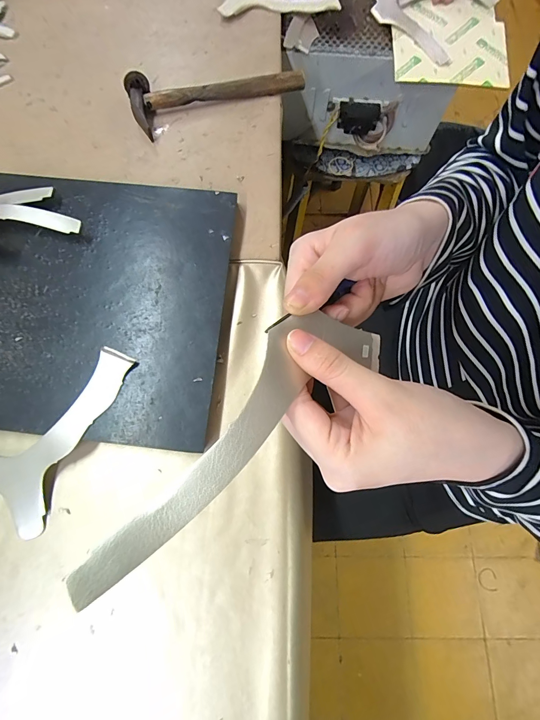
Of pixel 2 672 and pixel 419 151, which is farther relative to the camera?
pixel 419 151

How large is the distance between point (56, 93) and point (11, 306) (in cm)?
34.3

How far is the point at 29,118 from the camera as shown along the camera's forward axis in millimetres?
460

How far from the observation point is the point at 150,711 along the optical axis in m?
0.277

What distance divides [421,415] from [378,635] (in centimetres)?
101.8

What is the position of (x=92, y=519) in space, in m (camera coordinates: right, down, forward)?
(-0.171, 0.153, 0.321)

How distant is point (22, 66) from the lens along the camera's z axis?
48.9 cm

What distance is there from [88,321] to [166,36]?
0.474m

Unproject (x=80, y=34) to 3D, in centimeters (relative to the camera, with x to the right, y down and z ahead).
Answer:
(-28.9, -49.7, 51.2)

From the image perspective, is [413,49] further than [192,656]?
Yes

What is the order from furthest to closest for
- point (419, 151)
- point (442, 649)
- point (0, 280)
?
point (442, 649) > point (419, 151) > point (0, 280)

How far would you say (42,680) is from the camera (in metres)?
0.282

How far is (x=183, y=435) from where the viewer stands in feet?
1.058

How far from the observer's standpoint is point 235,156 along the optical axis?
442 mm

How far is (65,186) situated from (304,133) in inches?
18.20

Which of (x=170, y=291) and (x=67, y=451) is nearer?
(x=67, y=451)

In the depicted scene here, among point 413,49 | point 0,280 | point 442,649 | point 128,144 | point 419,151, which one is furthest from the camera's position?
point 442,649

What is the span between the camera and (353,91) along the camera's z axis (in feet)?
1.883

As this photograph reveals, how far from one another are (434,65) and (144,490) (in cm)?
70.7

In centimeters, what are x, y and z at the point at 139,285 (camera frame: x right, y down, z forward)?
(-14.3, -8.1, 36.5)

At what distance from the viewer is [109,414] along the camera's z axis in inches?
12.83

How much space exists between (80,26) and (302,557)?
0.799 metres

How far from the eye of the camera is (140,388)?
1.098 feet
